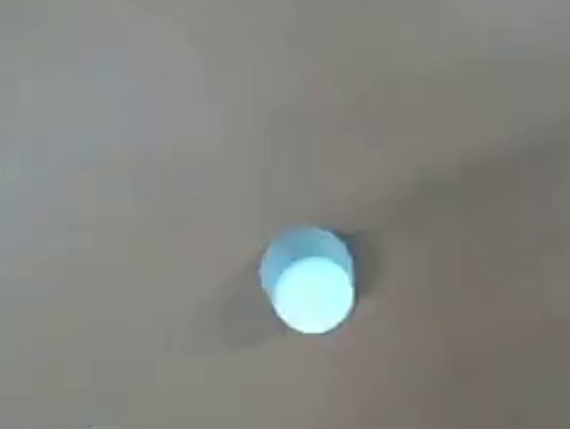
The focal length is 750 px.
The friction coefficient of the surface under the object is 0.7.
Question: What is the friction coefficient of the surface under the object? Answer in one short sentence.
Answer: The surface's friction coefficient is 0.7.

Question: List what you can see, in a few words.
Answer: a pale cylindrical object, a brownish-grey surface

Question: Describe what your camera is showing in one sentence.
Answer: A pale bluish-white cylindrical object with a bright round top stands on a plain brownish-grey surface, with soft shadows around it.

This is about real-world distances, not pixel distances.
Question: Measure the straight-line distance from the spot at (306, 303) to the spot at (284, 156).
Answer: Estimated: 13.3 cm.

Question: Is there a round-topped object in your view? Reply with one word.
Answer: Yes

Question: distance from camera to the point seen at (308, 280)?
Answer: Close to 53.9 cm.

